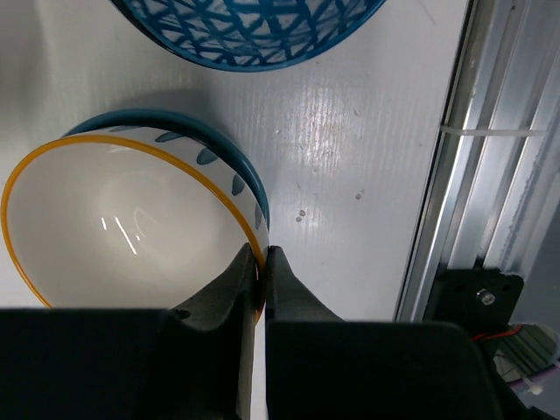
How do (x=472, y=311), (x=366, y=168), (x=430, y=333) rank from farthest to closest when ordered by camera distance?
(x=472, y=311) > (x=366, y=168) > (x=430, y=333)

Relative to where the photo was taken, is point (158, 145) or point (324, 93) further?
point (324, 93)

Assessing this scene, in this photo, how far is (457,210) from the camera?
23.9 centimetres

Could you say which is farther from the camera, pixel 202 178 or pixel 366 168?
pixel 366 168

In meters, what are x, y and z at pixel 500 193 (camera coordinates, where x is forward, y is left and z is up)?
(0.237, -0.155, 0.013)

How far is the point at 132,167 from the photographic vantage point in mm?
157

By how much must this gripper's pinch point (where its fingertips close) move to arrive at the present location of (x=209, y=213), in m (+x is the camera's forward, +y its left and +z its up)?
(0.021, 0.028, 0.017)

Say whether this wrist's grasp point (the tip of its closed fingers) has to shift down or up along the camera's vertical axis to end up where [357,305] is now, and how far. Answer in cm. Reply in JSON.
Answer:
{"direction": "down", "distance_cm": 5.6}

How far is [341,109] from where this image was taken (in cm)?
20.4

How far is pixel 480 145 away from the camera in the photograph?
0.221 m

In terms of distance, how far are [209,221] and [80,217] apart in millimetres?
61

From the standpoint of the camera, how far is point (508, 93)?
0.209 metres

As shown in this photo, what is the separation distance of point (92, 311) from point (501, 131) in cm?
25.4

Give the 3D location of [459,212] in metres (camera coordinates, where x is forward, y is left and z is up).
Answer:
(0.240, -0.128, 0.000)

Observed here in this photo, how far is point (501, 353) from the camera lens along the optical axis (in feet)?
0.991

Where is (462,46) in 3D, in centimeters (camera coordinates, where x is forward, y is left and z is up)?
(19.8, -10.7, 9.7)

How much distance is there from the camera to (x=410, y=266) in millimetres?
259

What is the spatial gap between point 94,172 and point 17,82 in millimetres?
81

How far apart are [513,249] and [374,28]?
0.637 feet

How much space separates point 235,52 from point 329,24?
35 millimetres

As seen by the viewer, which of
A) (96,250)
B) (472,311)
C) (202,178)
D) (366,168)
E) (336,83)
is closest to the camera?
(202,178)

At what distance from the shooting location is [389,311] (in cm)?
27.5

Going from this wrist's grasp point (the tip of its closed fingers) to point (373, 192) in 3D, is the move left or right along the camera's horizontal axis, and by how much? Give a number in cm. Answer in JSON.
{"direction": "right", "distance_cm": 6.9}

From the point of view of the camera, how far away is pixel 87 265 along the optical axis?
0.172 metres

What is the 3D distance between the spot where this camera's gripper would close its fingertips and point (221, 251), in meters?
0.035

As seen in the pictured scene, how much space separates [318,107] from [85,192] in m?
0.133

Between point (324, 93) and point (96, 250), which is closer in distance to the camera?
point (96, 250)
